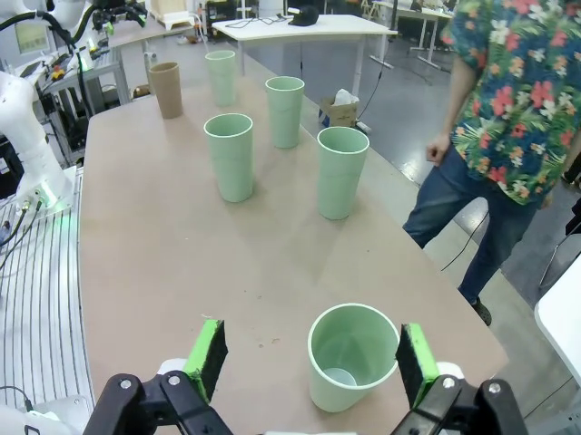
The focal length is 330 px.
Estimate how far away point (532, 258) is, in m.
1.729
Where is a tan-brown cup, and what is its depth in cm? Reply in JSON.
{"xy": [164, 72], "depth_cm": 79.2}
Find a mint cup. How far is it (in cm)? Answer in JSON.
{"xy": [229, 172], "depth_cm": 59.3}
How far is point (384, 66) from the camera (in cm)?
382.5
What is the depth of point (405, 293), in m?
0.511
